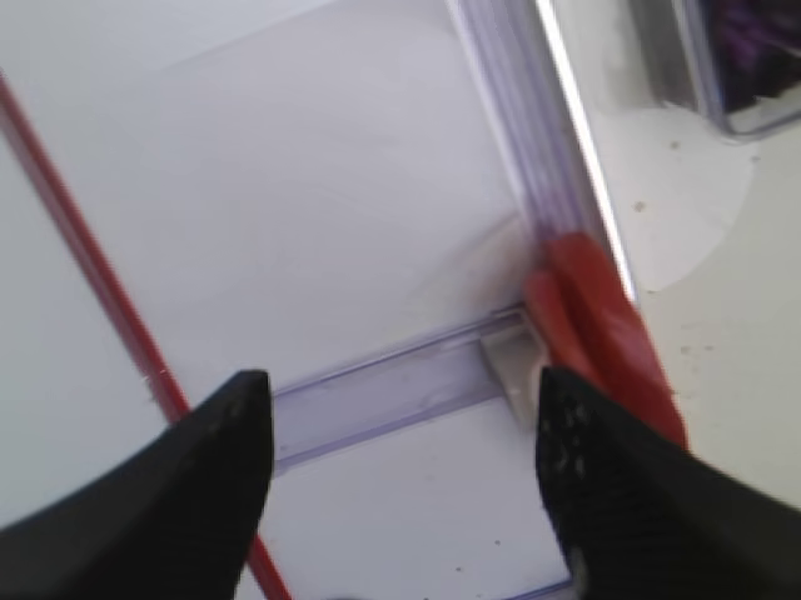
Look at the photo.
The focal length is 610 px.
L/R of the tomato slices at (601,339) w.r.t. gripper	right
